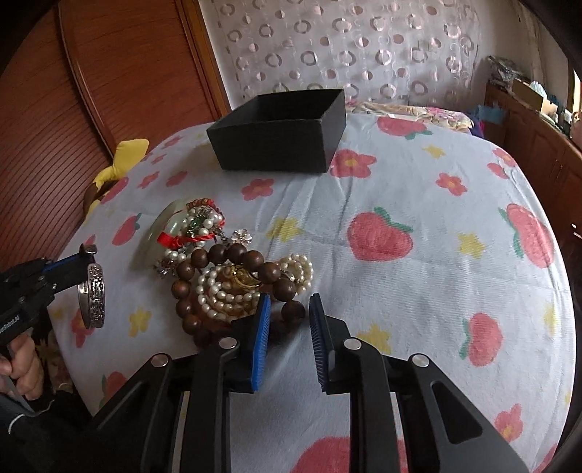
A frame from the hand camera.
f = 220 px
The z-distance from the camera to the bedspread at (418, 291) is 12.1 cm.
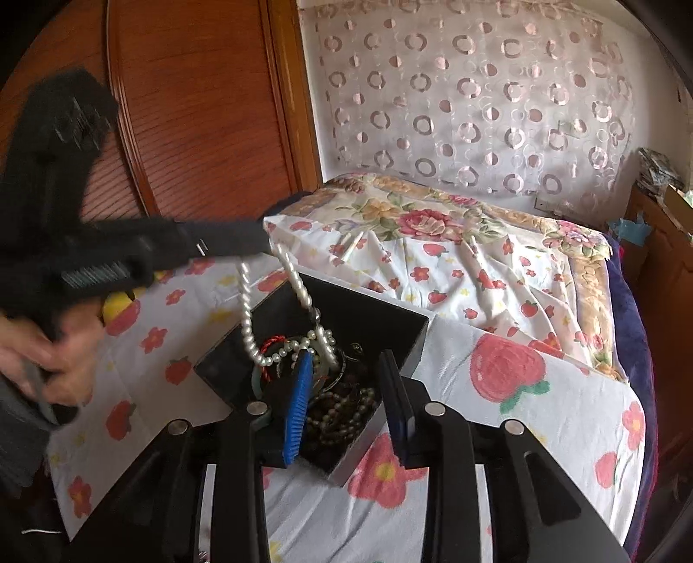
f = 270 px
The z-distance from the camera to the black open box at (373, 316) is 20.8 cm.
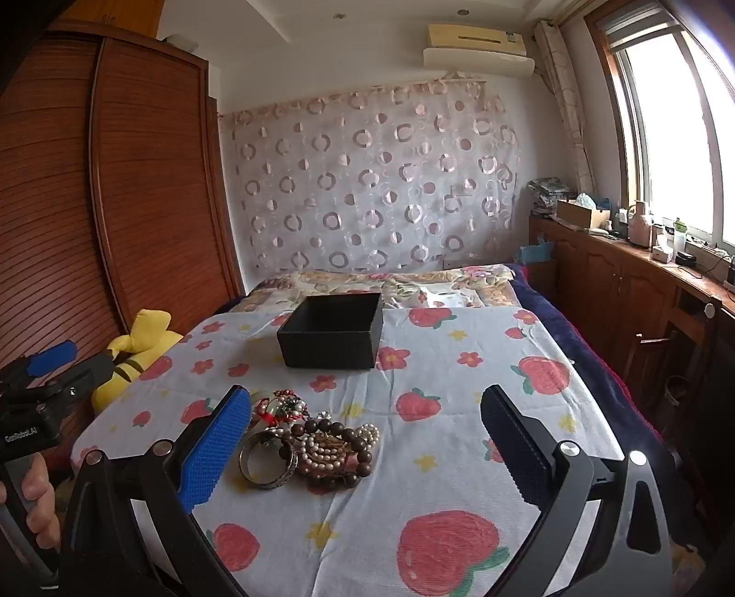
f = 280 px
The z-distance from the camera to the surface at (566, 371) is 29.7 cm.
